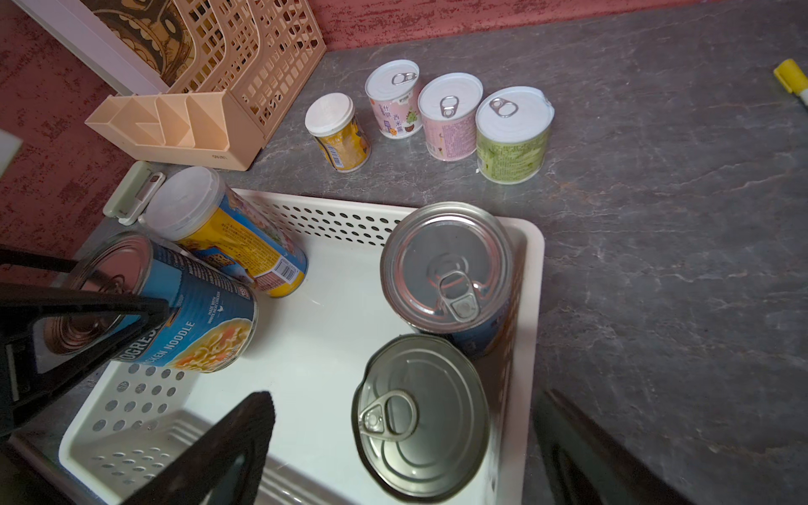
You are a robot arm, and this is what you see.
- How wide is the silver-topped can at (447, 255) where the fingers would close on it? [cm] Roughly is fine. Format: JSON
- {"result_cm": 9}
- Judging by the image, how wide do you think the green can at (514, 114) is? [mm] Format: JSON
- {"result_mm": 70}
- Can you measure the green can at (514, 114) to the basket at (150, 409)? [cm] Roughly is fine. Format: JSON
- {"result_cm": 46}
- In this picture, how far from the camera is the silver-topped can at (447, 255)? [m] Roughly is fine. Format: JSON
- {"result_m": 0.19}
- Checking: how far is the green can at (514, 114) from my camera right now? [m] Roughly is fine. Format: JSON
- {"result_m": 0.29}
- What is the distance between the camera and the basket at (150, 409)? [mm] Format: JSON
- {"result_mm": 278}
